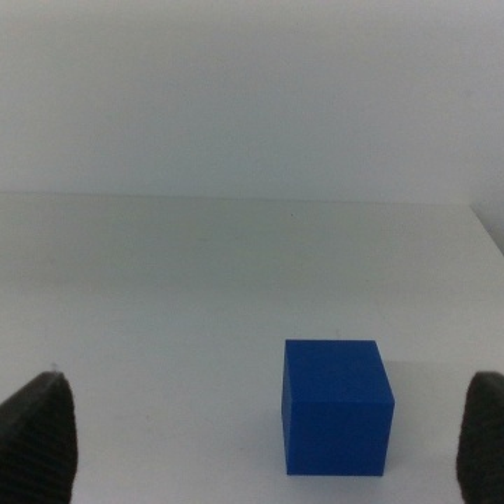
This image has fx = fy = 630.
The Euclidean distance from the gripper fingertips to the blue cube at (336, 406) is 7.6 inches.
